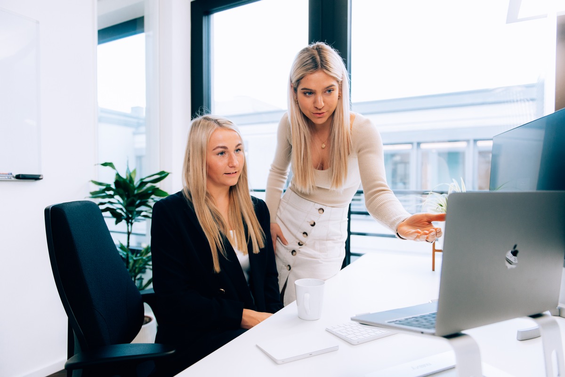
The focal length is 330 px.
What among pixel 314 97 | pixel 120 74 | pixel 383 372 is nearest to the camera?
pixel 383 372

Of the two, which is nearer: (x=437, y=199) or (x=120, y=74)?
(x=437, y=199)

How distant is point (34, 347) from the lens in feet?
6.46

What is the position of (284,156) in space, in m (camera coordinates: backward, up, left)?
(-1.63, 0.15, -0.01)

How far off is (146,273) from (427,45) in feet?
8.88

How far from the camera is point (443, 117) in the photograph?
2309 millimetres

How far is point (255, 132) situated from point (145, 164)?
963 millimetres

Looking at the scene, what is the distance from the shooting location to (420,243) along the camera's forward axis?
2.24 meters

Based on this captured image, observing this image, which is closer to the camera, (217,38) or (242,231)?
(242,231)

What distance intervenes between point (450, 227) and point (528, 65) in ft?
6.28

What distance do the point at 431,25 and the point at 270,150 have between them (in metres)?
1.41

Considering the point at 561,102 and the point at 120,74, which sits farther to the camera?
the point at 120,74

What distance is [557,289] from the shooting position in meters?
0.65

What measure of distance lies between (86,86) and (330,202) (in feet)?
6.18

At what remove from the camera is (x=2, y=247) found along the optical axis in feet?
6.07

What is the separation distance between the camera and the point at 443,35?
6.83 ft

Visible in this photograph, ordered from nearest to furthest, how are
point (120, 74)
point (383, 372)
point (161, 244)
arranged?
point (383, 372) < point (161, 244) < point (120, 74)

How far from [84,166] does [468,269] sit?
7.84ft

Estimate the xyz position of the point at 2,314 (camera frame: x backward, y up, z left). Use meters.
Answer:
(-1.84, -0.69, 1.55)

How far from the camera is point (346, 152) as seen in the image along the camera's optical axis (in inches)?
55.9

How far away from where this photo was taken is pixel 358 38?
229cm

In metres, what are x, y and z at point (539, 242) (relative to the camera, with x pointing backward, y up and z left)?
(-0.61, -0.10, -0.47)

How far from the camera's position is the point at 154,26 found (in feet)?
8.99
